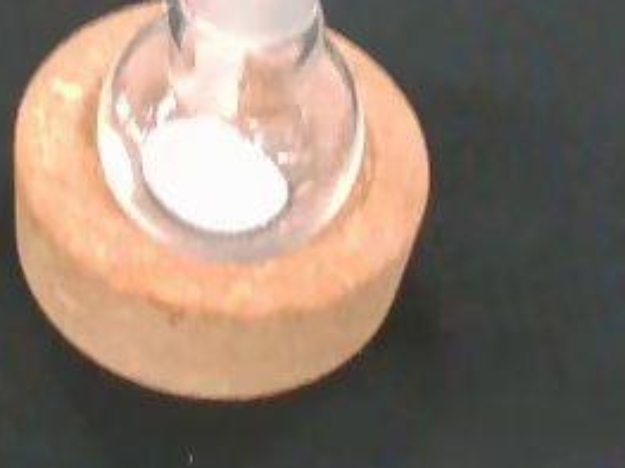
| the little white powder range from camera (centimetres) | 26 |
